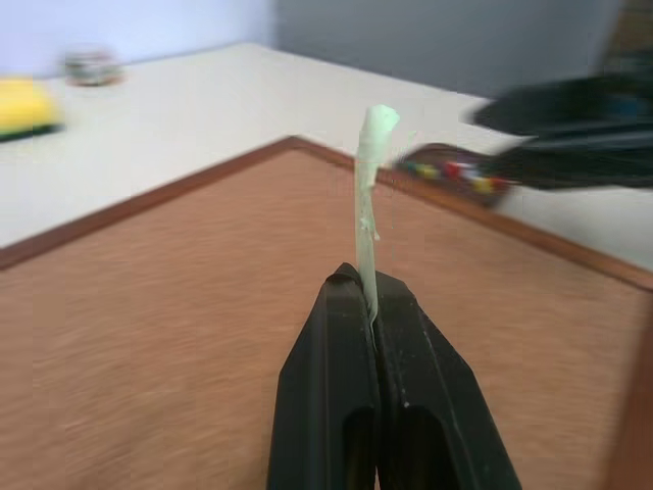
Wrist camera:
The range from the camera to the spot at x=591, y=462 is 14.0 centimeters.
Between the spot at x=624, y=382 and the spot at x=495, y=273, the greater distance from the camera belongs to the spot at x=495, y=273.
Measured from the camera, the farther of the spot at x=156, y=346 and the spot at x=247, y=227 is the spot at x=247, y=227.
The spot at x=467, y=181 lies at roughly 31.1 centimeters from the camera.
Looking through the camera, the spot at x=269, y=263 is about 21.9 centimeters away.
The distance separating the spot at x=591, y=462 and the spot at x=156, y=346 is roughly 17.1 centimeters.
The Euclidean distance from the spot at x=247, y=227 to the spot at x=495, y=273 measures 14.6 centimeters.
